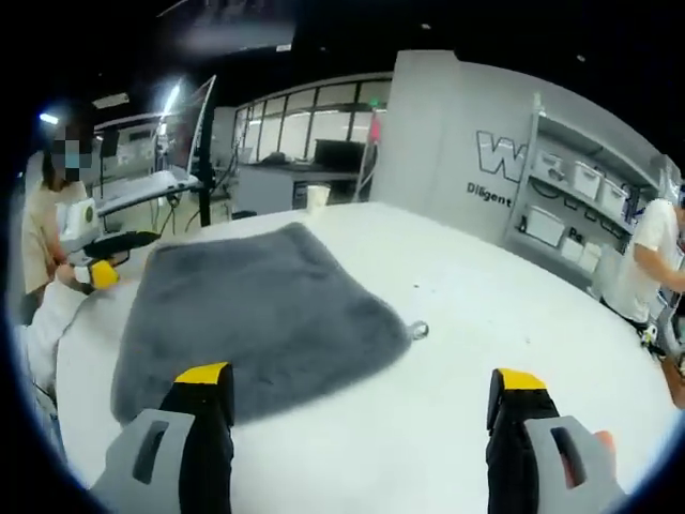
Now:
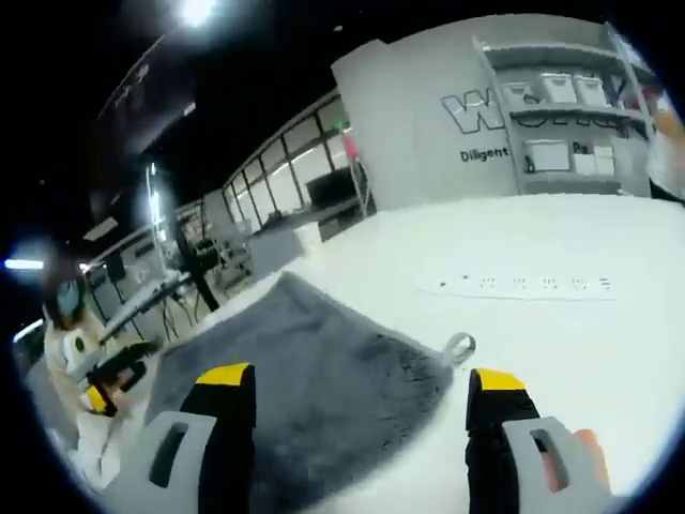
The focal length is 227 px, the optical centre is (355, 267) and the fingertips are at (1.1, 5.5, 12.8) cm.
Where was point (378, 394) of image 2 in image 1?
[361, 340]
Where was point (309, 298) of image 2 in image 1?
[319, 253]
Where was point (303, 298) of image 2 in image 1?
[312, 250]
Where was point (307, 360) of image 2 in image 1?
[309, 300]
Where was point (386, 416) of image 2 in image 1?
[364, 355]
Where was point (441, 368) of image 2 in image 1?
[406, 338]
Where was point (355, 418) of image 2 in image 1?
[340, 352]
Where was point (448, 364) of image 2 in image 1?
[409, 337]
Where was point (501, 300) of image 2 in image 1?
[455, 316]
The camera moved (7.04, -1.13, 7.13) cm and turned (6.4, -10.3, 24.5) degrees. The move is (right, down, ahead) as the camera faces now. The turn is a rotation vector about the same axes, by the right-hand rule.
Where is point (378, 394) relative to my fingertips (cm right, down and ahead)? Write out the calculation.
In image 1: (361, 340)
Lens distortion: large, but it has little effect on this depth
With the camera's turn undone = (361, 340) rotated by (-6.4, 10.3, -24.5) degrees = (440, 353)
Shift in x = 440 - 378 = 62 px
Pixels from centre = 440 - 355 = 85 px
Depth = (focal length * move right - pixels from centre * move ahead) / shift = (227 * 7.04 - 85 * 7.13) / 62 = (1598.08 - 606.05) / 62 = 992.03 / 62 = 16.0 cm
Right of the camera ~ 1.8 cm
Down from the camera ~ 10.2 cm
Offset = (right, down, depth) - fingertips = (1.8, 10.2, 16.0) - (1.1, 5.5, 12.8) = (0.7, 4.7, 3.2) cm
Would closing now pinch that exact spot? no
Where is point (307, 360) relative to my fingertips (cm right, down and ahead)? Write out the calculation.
In image 1: (309, 300)
Lens distortion: small
With the camera's turn undone = (309, 300) rotated by (-6.4, 10.3, -24.5) degrees = (372, 333)
Shift in x = 372 - 307 = 65 px
Pixels from centre = 372 - 355 = 17 px
Depth = (focal length * move right - pixels from centre * move ahead) / shift = (227 * 7.04 - 17 * 7.13) / 65 = (1598.08 - 121.21) / 65 = 1476.87 / 65 = 22.7 cm
Right of the camera ~ -5.3 cm
Down from the camera ~ 10.2 cm
Offset = (right, down, depth) - fingertips = (-5.3, 10.2, 22.7) - (1.1, 5.5, 12.8) = (-6.4, 4.7, 9.9) cm
Would closing now pinch that exact spot? no
